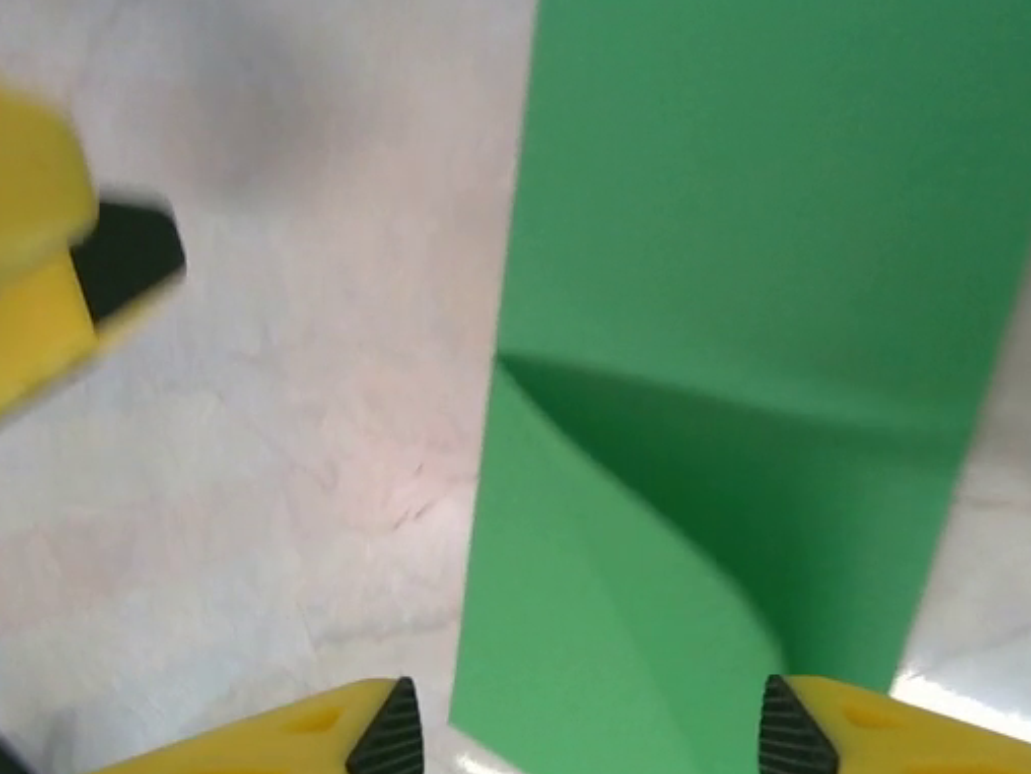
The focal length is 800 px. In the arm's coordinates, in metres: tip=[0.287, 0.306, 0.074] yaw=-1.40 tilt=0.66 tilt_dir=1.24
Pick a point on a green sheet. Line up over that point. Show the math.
Green sheet: at (796, 131)
Going straight down, the gripper lands at: (786, 562)
Gap right in the image ≈ 0.000 m
Gap up in the image ≈ 0.075 m
Image right, in the arm's axes = (cos(yaw), sin(yaw)) = (cos(-1.40), sin(-1.40)) = (0.170, -0.985)
Image up, in the arm's axes = (-sin(yaw), cos(yaw)) = (0.985, 0.170)
Move = gap right × image right + gap up × image up = 0.000 × (0.170, -0.985) + 0.075 × (0.985, 0.170) = (0.074, 0.013) m
New position = tip + move = (0.287, 0.306) + (0.074, 0.013) = (0.361, 0.319) m
Length of the move = √(0.074² + 0.013²) = 0.075 m
Lined up to begin with (within 0.02 m)? 0.075 ≥ 0.02, so no
